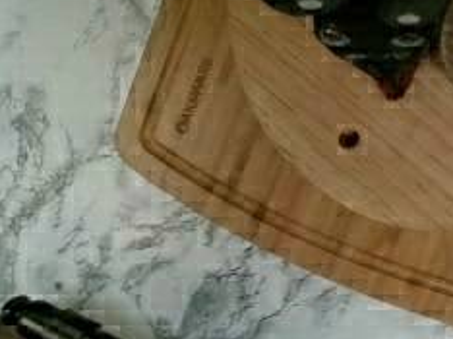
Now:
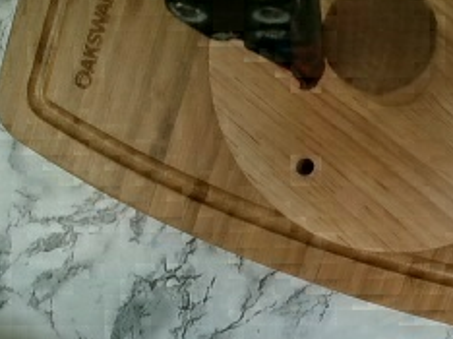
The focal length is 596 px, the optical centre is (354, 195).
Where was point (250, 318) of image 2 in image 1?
[289, 309]
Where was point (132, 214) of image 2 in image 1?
[207, 225]
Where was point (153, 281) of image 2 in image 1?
[219, 277]
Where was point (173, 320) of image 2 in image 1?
[231, 307]
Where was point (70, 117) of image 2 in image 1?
[170, 152]
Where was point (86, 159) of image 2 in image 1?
[179, 183]
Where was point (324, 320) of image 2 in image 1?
[344, 313]
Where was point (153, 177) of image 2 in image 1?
[228, 199]
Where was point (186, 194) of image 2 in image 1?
[251, 213]
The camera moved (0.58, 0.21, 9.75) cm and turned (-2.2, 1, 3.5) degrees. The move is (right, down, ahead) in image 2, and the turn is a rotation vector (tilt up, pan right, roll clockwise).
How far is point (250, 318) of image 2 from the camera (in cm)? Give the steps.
In image 1: (289, 309)
Lens distortion: small
Corrected for the turn = (289, 309) rotated by (2.2, -1, -3.5) degrees = (285, 290)
Disparity in x = 285 − 250 = 35 px
Pixels from centre = 285 − 354 = -69 px
Depth = (focal length × move right − pixels from centre × move ahead) ÷ disparity = (596 × 0.58 − (-69) × 9.75) ÷ 35 = (345.68 − (-672.75)) ÷ 35 = 1018.43 ÷ 35 = 29.1 cm
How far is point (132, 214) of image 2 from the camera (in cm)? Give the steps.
In image 1: (207, 225)
Lens distortion: small
Corrected for the turn = (207, 225) rotated by (2.2, -1, -3.5) degrees = (198, 211)
Disparity in x = 198 − 132 = 66 px
Pixels from centre = 198 − 354 = -156 px
Depth = (focal length × move right − pixels from centre × move ahead) ÷ disparity = (596 × 0.58 − (-156) × 9.75) ÷ 66 = (345.68 − (-1521)) ÷ 66 = 1866.68 ÷ 66 = 28.3 cm
